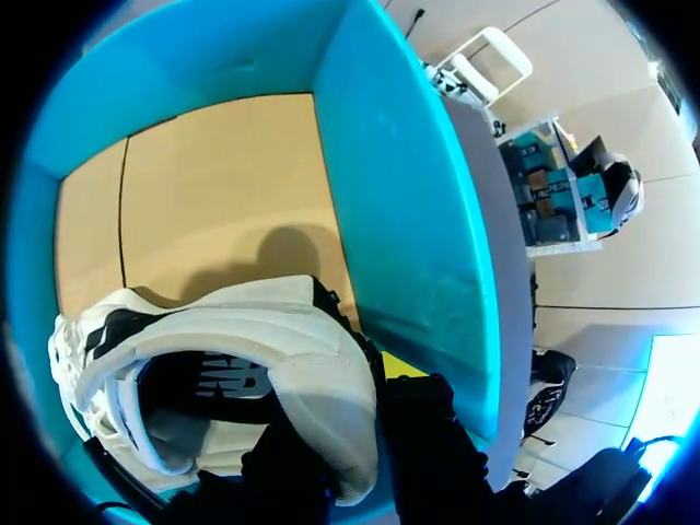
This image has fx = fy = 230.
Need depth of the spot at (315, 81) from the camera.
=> Roughly 16.8cm
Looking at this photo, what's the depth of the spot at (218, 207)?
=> Roughly 15.5cm
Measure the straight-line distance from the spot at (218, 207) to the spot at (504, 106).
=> Roughly 227.9cm
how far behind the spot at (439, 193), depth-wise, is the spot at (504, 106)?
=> Roughly 128.6cm
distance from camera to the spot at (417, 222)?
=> Roughly 10.1cm
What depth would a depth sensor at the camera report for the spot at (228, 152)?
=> Roughly 15.7cm
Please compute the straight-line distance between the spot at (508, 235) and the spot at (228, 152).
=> Roughly 37.8cm
